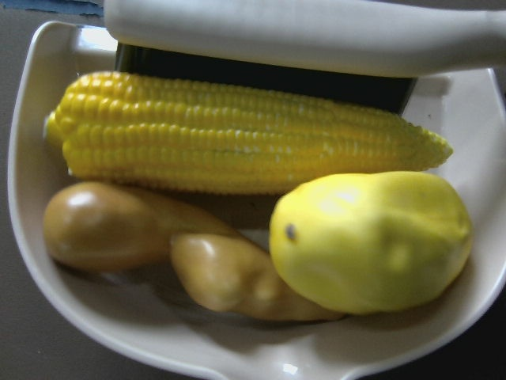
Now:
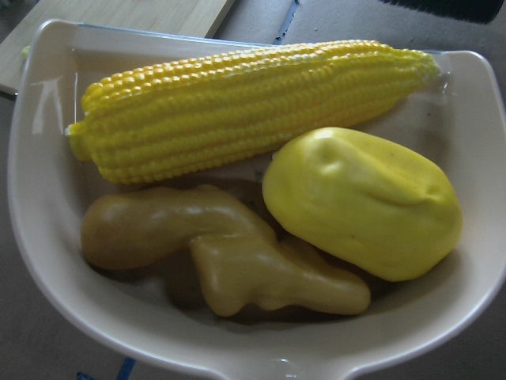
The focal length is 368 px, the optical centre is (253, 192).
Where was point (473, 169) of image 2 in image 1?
out of view
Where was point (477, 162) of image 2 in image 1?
out of view
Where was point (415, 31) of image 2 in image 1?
out of view
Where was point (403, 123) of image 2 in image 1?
out of view
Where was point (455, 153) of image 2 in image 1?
out of view
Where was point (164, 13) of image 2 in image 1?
out of view
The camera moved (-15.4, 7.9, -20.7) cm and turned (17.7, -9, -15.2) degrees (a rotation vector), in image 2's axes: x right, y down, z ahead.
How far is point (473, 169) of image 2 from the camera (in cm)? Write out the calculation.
Same point in image 1: out of view, so can't triangulate
Depth ≈ 18.9 cm
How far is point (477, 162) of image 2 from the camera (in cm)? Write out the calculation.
Same point in image 1: out of view, so can't triangulate
Depth ≈ 18.8 cm
